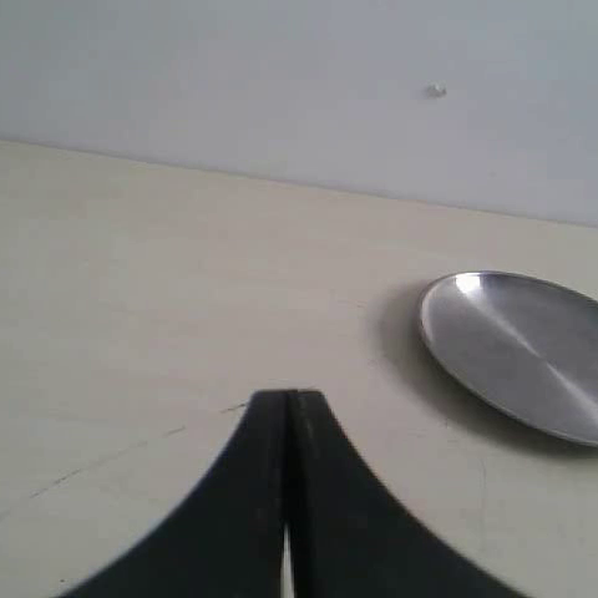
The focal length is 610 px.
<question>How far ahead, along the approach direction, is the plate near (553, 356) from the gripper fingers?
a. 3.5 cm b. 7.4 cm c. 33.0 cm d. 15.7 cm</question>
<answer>c</answer>
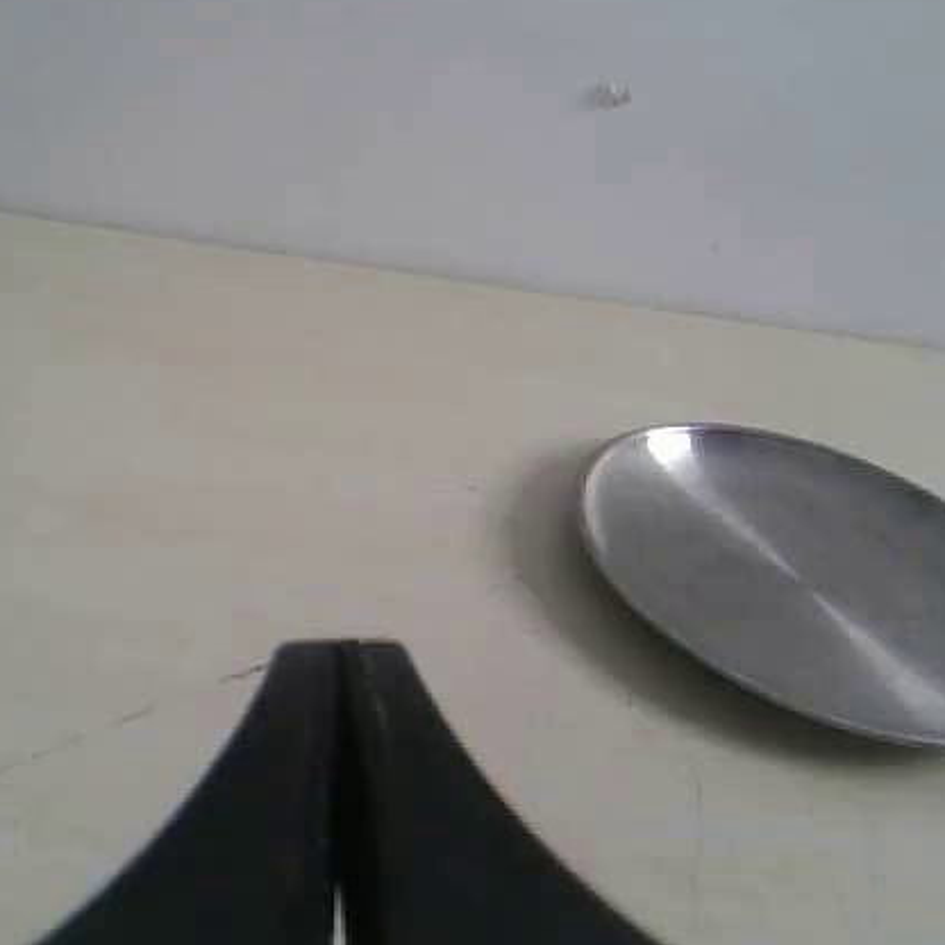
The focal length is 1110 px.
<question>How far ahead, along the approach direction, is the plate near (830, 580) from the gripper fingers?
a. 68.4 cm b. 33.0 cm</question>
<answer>b</answer>
